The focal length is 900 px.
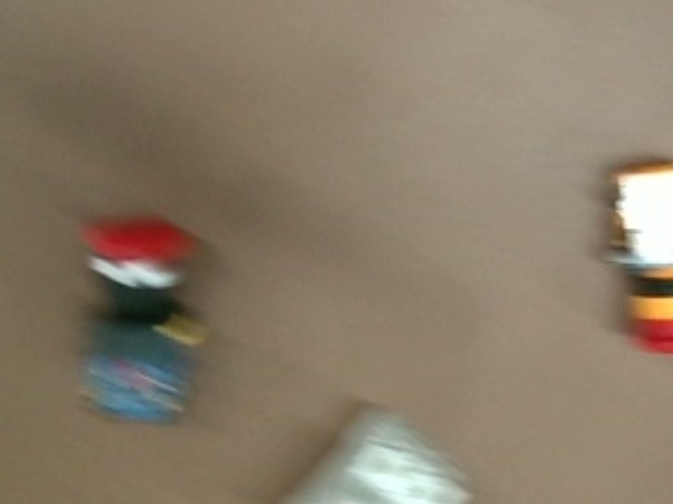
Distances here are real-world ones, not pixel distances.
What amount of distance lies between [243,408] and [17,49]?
17.9 cm

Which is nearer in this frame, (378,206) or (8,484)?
(378,206)

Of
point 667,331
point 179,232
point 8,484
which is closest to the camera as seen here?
point 667,331

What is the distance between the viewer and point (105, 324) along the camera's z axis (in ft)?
1.211

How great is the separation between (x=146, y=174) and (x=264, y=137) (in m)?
0.052

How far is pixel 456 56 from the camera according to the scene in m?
0.366

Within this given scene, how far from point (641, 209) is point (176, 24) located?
0.668 feet

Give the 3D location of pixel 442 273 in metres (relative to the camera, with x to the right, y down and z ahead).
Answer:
(0.046, 0.009, 0.386)

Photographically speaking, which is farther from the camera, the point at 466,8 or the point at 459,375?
the point at 459,375

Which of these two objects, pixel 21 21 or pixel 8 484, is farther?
pixel 8 484

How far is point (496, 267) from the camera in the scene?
1.262ft

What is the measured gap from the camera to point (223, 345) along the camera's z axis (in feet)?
1.304

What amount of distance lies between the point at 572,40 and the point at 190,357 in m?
0.212

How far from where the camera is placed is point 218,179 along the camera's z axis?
382 mm

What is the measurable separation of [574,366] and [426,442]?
0.074 metres

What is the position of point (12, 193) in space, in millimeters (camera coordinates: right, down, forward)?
(-135, -25, 387)

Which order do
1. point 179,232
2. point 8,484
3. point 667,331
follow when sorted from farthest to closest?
point 8,484 > point 179,232 > point 667,331

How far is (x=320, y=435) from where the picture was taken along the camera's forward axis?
1.327ft

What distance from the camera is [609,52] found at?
14.27 inches

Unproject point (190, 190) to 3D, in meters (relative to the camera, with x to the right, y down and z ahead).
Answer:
(-0.061, -0.026, 0.383)

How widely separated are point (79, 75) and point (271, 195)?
0.093m

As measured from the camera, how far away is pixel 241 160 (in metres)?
0.379

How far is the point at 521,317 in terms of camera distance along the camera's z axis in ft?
1.277
